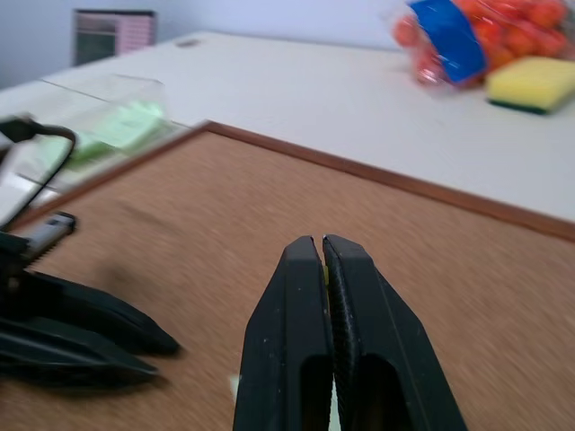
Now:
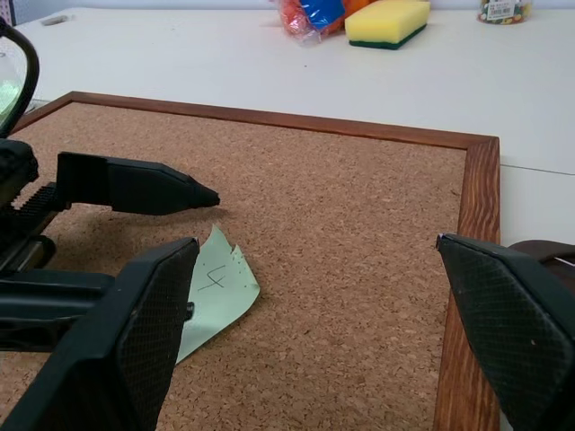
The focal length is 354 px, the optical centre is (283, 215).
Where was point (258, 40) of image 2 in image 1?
[384, 85]
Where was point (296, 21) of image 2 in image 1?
[429, 71]
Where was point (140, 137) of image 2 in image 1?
[276, 183]
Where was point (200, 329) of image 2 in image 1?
out of view
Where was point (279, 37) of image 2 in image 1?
[407, 84]
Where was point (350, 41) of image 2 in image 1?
[491, 100]
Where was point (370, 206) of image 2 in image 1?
[551, 325]
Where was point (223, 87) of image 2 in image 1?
[353, 135]
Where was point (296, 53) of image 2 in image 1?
[428, 106]
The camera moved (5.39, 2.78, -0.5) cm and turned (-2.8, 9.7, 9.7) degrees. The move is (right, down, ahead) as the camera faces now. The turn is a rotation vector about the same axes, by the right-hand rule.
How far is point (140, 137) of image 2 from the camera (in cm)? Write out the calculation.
In image 1: (276, 183)
Lens distortion: small
With the camera's turn undone = (276, 183) rotated by (2.8, -9.7, -9.7) degrees = (208, 172)
Disparity in x = 208 - 140 = 68 px
Pixels from centre = 208 - 283 = -75 px
Depth = (focal length * move right - pixels from centre * move ahead) / disparity = (354 * 5.39 - (-75) * (-0.5)) / 68 = (1908.06 - 37.5) / 68 = 1870.56 / 68 = 27.5 cm
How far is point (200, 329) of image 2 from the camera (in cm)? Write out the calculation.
In image 1: out of view, so can't triangulate
Depth by eye: about 13.9 cm
